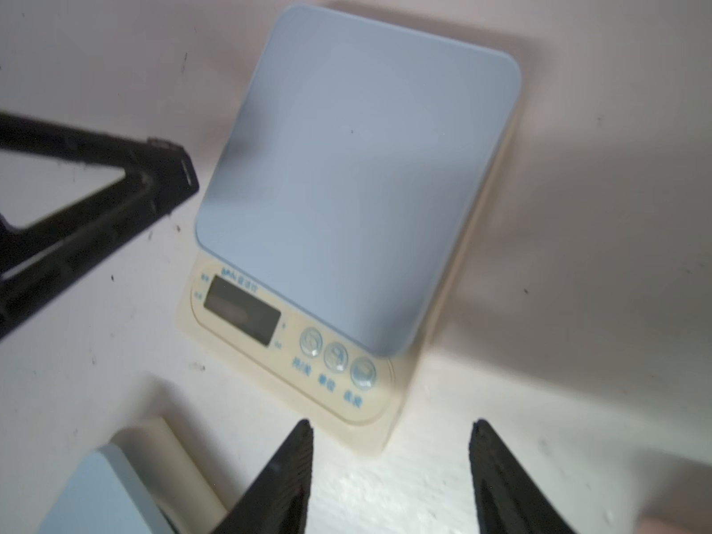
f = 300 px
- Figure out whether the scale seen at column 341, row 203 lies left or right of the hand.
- left
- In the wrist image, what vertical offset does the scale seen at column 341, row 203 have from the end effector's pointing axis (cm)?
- up 5.1 cm
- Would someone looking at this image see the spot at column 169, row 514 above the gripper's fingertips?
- no
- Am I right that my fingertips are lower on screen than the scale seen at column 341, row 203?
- yes
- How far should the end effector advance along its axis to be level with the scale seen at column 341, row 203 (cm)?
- 6.7 cm
